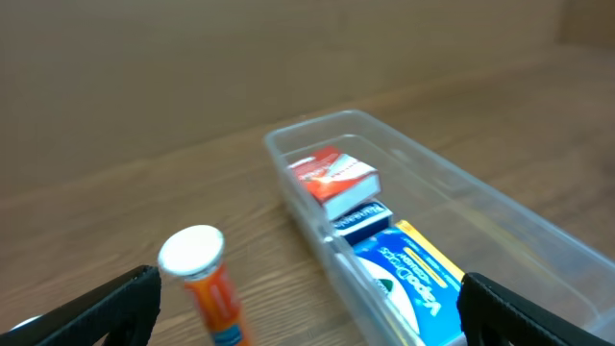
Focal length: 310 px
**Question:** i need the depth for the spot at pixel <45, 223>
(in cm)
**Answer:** 44.1 cm

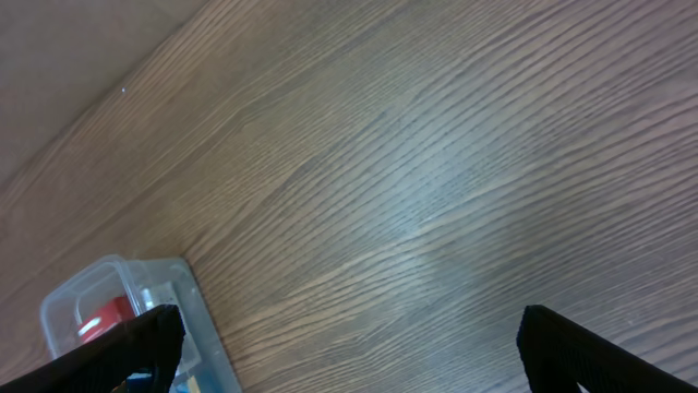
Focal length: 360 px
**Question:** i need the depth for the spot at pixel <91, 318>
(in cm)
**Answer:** 40.4 cm

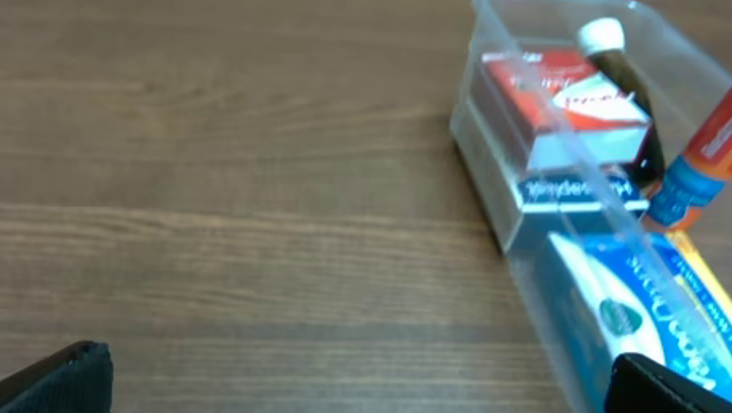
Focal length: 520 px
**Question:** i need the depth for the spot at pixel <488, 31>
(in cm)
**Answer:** 30.3 cm

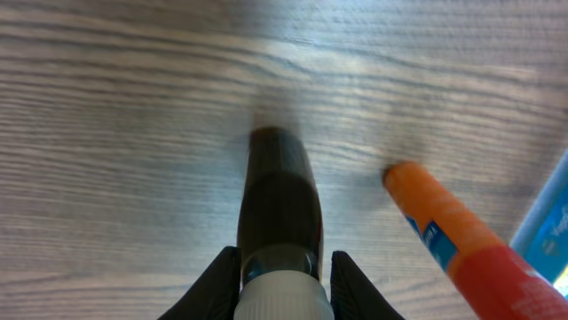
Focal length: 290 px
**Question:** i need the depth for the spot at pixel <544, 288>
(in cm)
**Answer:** 9.8 cm

